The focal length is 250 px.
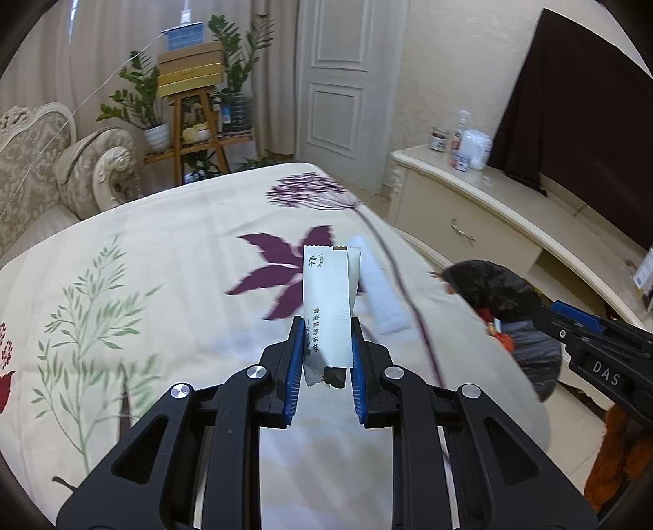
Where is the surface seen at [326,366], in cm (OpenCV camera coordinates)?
(0.0, 4.5, 10.5)

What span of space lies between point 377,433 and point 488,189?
2.910ft

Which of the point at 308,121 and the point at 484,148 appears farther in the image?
the point at 308,121

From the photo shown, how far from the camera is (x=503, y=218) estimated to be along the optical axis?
65.9 cm

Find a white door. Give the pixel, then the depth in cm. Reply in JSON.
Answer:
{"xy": [338, 94], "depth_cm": 147.1}

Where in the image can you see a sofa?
[49, 171]

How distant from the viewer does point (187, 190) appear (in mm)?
333

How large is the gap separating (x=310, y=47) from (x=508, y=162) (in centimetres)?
158.7

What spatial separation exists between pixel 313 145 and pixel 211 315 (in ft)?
6.485

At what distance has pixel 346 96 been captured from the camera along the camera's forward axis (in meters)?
1.441

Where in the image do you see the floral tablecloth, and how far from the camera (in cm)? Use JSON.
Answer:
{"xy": [163, 265], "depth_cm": 21.9}

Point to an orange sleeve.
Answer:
(612, 456)

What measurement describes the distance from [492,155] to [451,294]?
3.685 ft

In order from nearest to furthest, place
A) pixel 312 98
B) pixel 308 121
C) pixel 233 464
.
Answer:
pixel 233 464, pixel 312 98, pixel 308 121

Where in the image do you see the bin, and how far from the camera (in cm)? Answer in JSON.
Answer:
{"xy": [489, 285], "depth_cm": 38.9}

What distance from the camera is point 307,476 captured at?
0.105 meters

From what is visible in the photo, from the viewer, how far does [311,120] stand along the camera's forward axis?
1.764 metres

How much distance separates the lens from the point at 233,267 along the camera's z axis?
0.223 meters

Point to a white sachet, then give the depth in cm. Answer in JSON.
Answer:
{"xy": [328, 294], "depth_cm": 12.6}

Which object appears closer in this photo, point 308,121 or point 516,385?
point 516,385

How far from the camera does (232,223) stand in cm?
27.5

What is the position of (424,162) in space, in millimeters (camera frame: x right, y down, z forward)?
(361, -374, 834)

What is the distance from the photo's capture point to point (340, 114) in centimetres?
155.5
